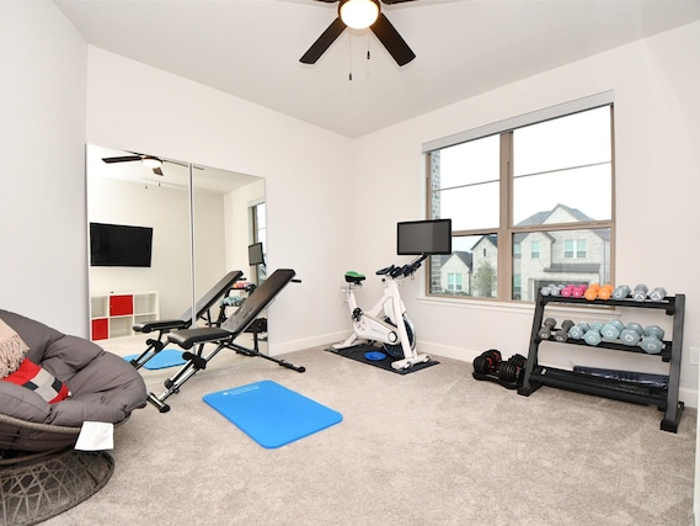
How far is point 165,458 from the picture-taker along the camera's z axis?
6.07 feet

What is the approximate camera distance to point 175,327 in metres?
2.91

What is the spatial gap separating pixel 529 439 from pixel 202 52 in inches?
146

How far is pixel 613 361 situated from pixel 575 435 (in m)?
1.12

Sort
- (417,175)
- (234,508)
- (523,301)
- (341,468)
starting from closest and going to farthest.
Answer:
1. (234,508)
2. (341,468)
3. (523,301)
4. (417,175)

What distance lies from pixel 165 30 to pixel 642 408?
4.47m

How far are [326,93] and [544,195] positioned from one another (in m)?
2.38

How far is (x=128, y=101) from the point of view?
9.70 feet

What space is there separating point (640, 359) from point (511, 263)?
1.26m

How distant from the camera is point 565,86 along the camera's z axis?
3.14 metres

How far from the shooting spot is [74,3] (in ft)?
7.55

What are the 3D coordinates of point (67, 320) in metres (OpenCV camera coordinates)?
(-2.05, 0.42, 2.46)

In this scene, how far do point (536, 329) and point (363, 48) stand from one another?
270cm

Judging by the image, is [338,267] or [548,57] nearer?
[548,57]

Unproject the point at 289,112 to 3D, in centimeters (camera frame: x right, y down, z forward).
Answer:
(-72, -177, 409)

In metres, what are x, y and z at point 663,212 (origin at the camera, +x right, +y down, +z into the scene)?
(2.37, -0.38, 2.72)

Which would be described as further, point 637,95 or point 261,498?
point 637,95

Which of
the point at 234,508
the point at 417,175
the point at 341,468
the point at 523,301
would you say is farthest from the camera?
the point at 417,175

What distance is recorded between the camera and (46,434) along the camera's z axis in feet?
4.45

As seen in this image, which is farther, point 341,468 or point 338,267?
point 338,267

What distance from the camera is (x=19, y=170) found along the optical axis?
6.55 feet

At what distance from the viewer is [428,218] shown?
164 inches

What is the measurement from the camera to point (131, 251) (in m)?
2.98
